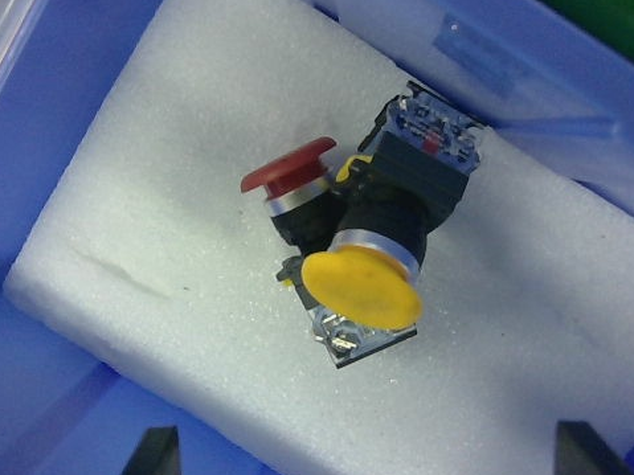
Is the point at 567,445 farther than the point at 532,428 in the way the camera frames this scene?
No

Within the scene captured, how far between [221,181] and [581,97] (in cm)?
14.8

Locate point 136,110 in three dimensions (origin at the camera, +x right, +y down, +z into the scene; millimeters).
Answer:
(-71, -51, 242)

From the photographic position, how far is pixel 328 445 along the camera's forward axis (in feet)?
0.836

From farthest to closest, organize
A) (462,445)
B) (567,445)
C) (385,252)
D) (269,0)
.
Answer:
(462,445) → (269,0) → (385,252) → (567,445)

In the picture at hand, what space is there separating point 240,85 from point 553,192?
0.127 m

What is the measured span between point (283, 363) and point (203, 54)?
0.127 m

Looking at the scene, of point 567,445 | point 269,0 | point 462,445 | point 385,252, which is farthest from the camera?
point 462,445

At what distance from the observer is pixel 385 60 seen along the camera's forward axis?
230 mm

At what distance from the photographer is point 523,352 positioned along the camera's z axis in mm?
243

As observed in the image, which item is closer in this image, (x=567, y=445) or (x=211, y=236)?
(x=567, y=445)

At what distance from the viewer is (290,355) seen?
0.822 feet

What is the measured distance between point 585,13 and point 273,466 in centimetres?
20.6

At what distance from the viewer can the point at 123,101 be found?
0.793 ft

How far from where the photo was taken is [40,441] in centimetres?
21.1

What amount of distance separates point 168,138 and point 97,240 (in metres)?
0.052

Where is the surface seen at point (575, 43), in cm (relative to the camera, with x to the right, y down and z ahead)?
(5.3, -4.0, 12.5)

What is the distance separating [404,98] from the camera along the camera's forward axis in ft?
0.694

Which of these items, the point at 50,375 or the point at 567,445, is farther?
the point at 50,375

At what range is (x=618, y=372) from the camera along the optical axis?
0.242 m

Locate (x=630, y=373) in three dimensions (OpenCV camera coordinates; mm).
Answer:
(123, 53, 242)

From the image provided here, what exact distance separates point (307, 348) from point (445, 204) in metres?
0.089

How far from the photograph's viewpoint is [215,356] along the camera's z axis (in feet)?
0.832
